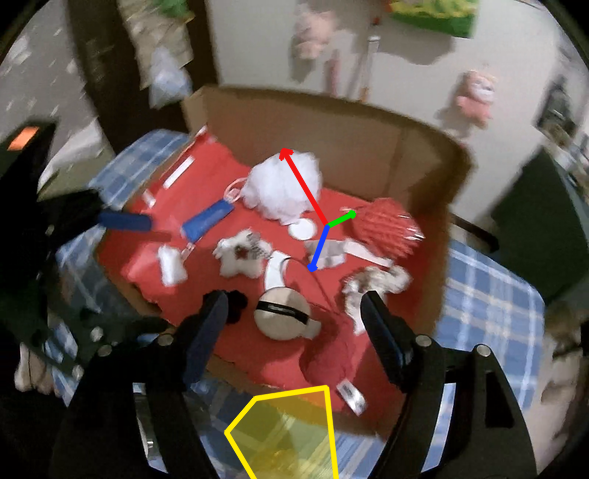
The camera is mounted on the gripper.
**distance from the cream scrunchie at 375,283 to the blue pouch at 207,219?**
8.4 inches

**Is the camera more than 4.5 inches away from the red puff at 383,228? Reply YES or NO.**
YES

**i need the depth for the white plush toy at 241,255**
9.8 inches

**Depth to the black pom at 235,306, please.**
8.4 inches

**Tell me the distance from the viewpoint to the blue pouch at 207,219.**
10.9 inches

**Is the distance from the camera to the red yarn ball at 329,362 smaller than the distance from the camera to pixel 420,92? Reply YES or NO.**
YES

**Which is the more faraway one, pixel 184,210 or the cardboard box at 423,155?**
pixel 184,210

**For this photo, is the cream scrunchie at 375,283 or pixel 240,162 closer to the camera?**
the cream scrunchie at 375,283

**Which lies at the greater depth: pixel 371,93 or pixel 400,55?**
pixel 371,93

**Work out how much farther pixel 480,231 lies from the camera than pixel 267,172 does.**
32.6 inches

